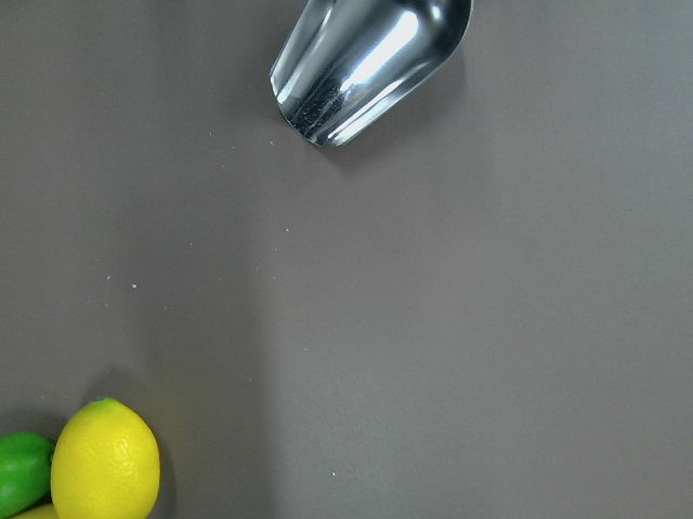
Prompt: Estimate how far from the lens point (418,208) is. [inches] Roughly is fine. Number only.
Response: 14

Prompt: Give me the depth of the metal scoop near (363,65). [inches] Roughly is fine. Number only.
Response: 13

Prompt: How far is point (405,164) located from the metal scoop near (363,65) (inches)? Roughly is fine. Number only.
Response: 3

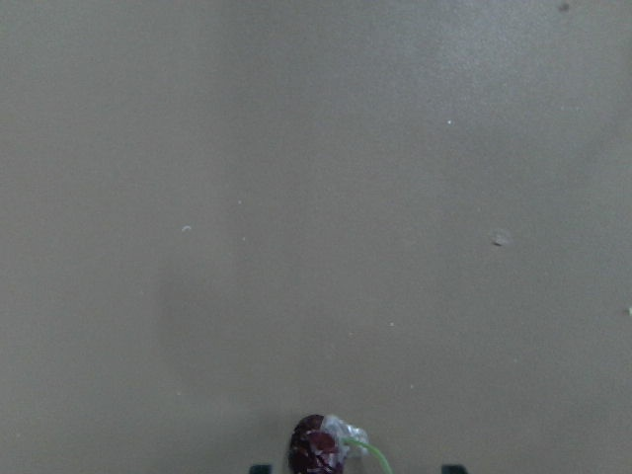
Prompt: Estimate how far from the lens the table near (316,197) is. [inches] Roughly is fine. Number only.
Response: 7

Prompt: Give me the depth of the cherries near (318,451). [inches] Roughly is fine. Number only.
Response: 6

Prompt: How far is the cherries near (318,451) located from the table near (316,197) (inches)? Roughly is fine. Number only.
Response: 4

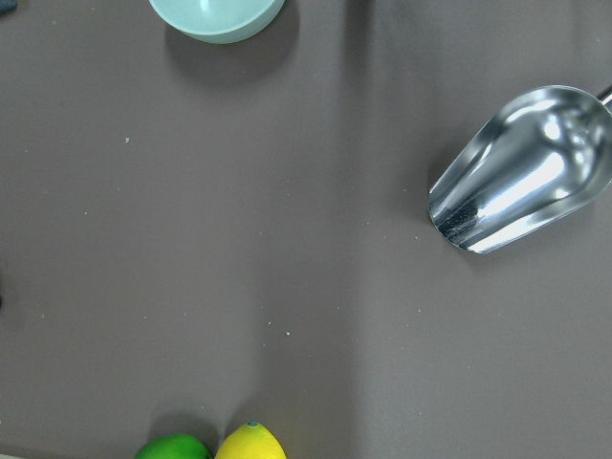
Prompt: Estimate how far from the lens point (344,244) is. [inches] Roughly is fine. Number only.
Response: 16

Prompt: Give me the depth of the metal scoop near (521,172). [inches] Roughly is fine. Number only.
Response: 14

Prompt: How far is point (322,77) located from the metal scoop near (521,172) (inches)? Roughly is fine. Number only.
Response: 8

